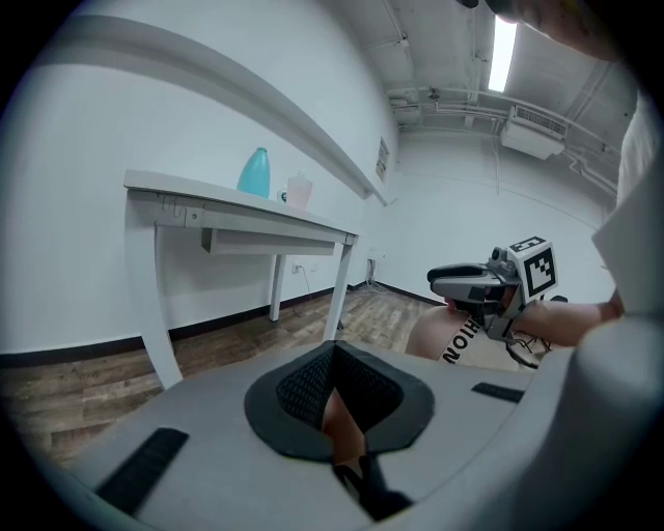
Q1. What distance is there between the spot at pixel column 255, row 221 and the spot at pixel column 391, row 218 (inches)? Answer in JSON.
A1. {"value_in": 104}

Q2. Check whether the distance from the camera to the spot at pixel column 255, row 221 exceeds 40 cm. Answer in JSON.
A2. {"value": false}

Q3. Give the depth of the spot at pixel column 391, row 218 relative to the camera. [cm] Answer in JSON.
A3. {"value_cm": 257}

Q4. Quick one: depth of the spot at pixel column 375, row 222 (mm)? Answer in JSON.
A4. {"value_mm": 2456}

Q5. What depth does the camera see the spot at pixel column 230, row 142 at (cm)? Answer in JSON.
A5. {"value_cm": 62}

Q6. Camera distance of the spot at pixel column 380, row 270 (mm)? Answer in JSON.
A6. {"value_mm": 2756}

